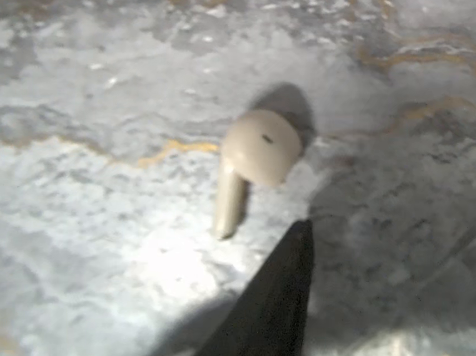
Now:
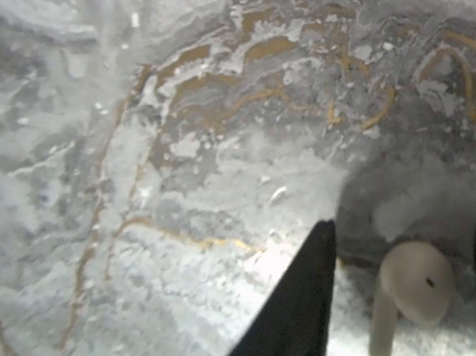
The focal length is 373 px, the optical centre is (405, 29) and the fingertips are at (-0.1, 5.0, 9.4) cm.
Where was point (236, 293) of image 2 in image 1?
[60, 193]
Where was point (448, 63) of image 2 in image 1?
out of view
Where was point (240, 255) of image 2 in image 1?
[65, 151]
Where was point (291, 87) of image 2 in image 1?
out of view
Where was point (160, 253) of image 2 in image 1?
out of view
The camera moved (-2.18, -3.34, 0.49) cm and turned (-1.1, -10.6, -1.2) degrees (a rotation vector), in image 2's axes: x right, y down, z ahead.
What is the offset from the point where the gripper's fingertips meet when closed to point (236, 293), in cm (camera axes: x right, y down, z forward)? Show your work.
In image 1: (60, 193)
Lens distortion: small
Corrected for the turn = (60, 193) rotated by (1.1, 10.6, 1.2) degrees = (170, 158)
Parallax in y = 158 - 293 = -135 px
Pixels from centre = 158 - 29 = 129 px
Depth = (focal length · move down - pixels from centre · move ahead) / parallax = (373 · (-3.34) - 129 · 0.49) / (-135) = (-1245.82 - 63.21) / (-135) = -1309.03 / (-135) = 9.7 cm
Right of the camera ≈ -4.4 cm
Down from the camera ≈ 6.4 cm
From the fingertips = (right, down, depth) - fingertips = (-4.4, 6.4, 9.7) - (-0.1, 5.0, 9.4) = (-4.3, 1.4, 0.3) cm
Would the fingertips close on that exact spot? maybe
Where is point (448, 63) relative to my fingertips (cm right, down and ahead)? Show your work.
In image 1: out of view, so can't triangulate
Estimated depth ≈ 10.0 cm
Right of the camera = (x - centre x) · depth / focal length = (448 - 405) · 10.0 / 373 = 1.2 cm
Down from the camera = (y - centre y) · depth / focal length = (63 - 29) · 10.0 / 373 = 0.9 cm
From the fingertips = (right, down, depth) - fingertips = (1.2, 0.9, 10.0) - (-0.1, 5.0, 9.4) = (1.3, -4.1, 0.6) cm
Would the fingertips close on that exact spot? no
